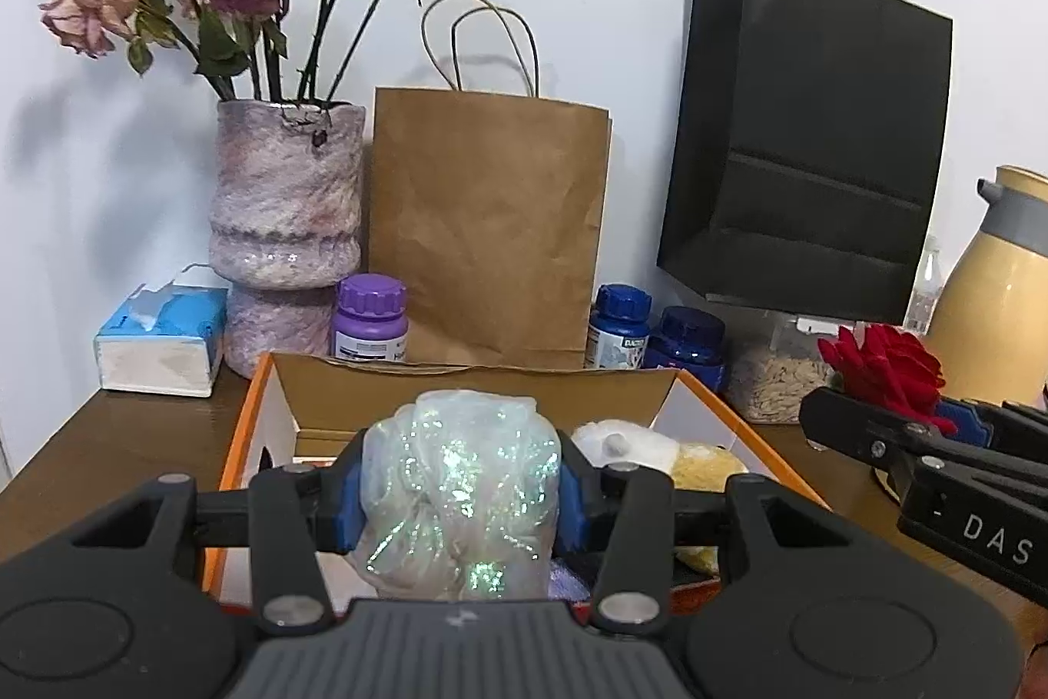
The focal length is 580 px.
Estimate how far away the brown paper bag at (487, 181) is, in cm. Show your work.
Physical span ≈ 20.1 cm
Edge pixels: (372, 175), (604, 189)
Apparent span = √((604 - 372)² + (189 - 175)²) = 232 px
Depth = focal length · physical span / apparent span = 580 · 20.1 / 232 = 50.2 cm
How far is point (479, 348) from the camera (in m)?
0.50
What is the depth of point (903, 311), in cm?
45.4
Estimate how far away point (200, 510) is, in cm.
9.1
